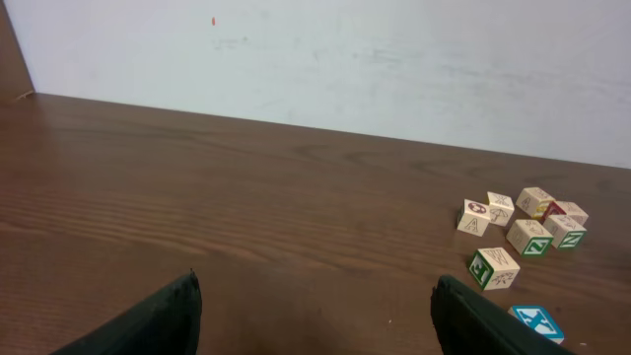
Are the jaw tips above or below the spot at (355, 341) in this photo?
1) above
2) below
1) above
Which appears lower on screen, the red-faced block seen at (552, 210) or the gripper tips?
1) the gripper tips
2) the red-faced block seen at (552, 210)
1) the gripper tips
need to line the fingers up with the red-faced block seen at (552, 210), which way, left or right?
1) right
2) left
1) right
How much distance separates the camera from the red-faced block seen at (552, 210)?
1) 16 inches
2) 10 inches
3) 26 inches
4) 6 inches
1) 16 inches
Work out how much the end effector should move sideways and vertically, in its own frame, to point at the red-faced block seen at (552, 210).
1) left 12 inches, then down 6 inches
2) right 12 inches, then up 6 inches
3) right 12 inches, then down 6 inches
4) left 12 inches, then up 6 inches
3) right 12 inches, then down 6 inches
